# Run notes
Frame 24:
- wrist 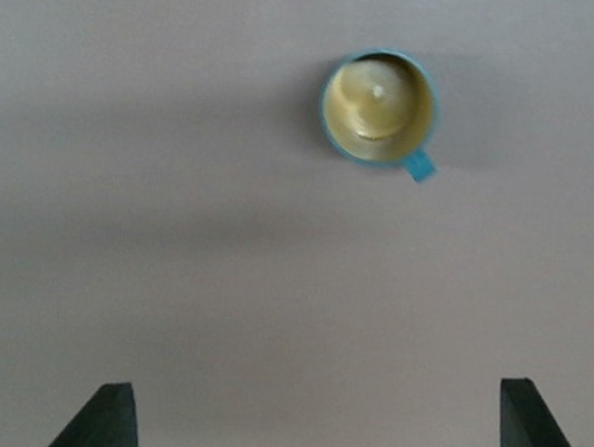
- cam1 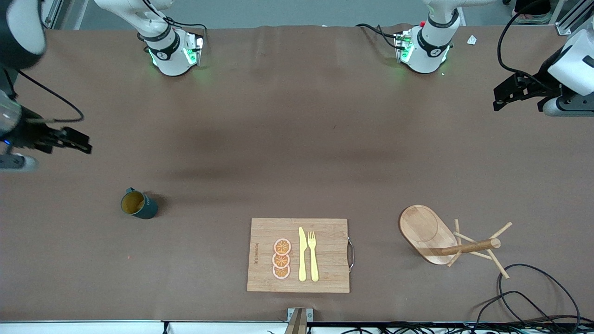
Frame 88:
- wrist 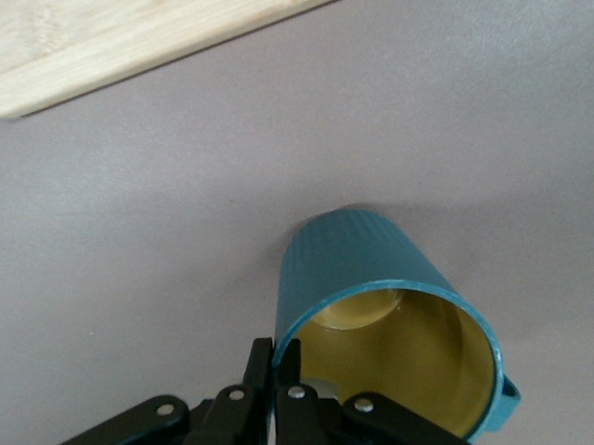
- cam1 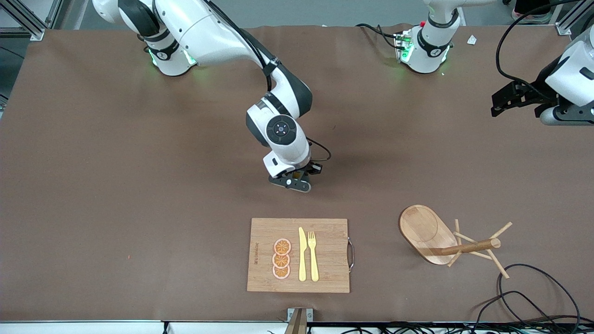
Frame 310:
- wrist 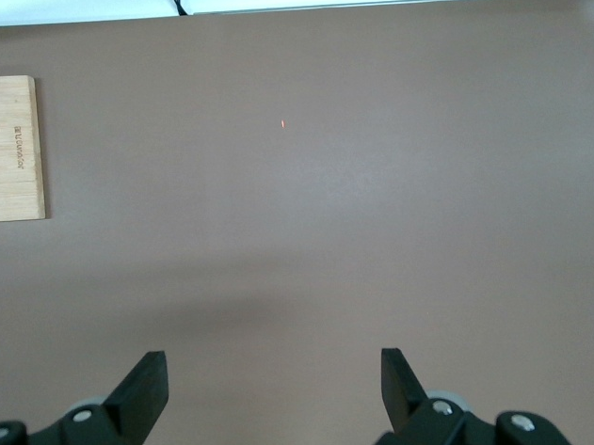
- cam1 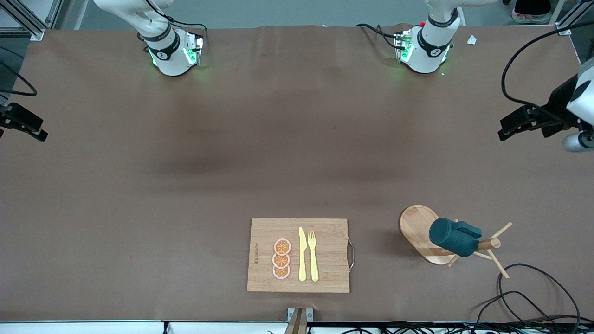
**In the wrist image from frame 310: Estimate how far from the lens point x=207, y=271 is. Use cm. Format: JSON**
{"answer_cm": 63.5}

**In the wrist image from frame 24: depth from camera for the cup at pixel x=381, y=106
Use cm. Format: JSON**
{"answer_cm": 51.9}

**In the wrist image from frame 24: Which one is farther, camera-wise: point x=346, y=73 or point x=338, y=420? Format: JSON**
{"answer": "point x=338, y=420"}

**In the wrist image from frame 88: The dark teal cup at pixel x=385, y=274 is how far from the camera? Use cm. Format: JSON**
{"answer_cm": 14.1}

